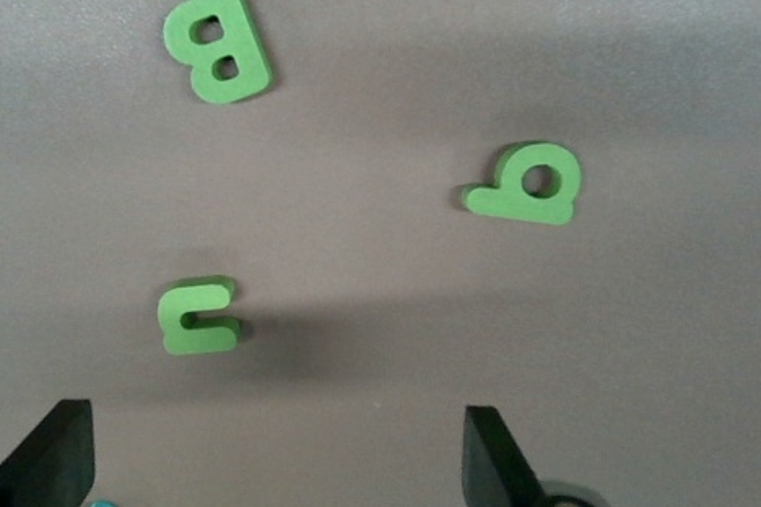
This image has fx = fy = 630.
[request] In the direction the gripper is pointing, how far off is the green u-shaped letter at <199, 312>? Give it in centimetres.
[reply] 4.6cm
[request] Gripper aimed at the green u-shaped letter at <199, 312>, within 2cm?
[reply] no
